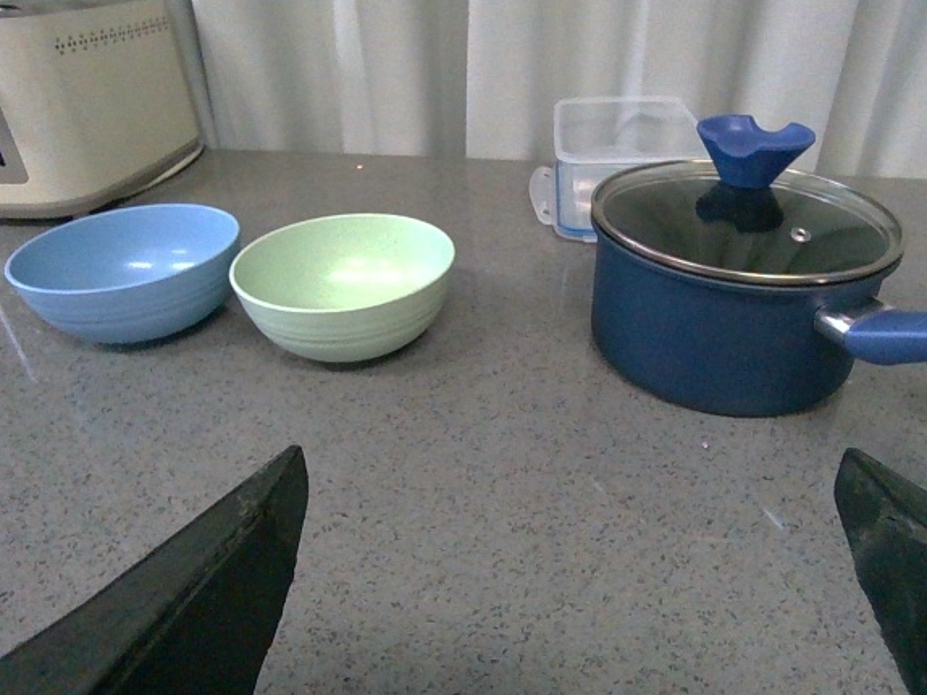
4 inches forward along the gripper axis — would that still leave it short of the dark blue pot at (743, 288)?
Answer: Yes
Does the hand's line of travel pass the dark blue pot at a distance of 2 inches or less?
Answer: No
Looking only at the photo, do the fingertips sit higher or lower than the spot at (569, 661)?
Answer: In the photo, the fingertips appear higher than the spot at (569, 661).
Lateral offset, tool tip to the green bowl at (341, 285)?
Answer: Close to 4.8 inches left.
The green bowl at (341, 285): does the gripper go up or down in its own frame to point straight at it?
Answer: Move the gripper down.
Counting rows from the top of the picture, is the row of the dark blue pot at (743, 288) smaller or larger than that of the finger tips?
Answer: The row number is smaller for the dark blue pot at (743, 288).
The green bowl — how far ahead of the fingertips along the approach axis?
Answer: About 12.6 inches.
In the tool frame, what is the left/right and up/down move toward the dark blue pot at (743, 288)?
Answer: You'd move 4.0 inches right and 2.6 inches down.
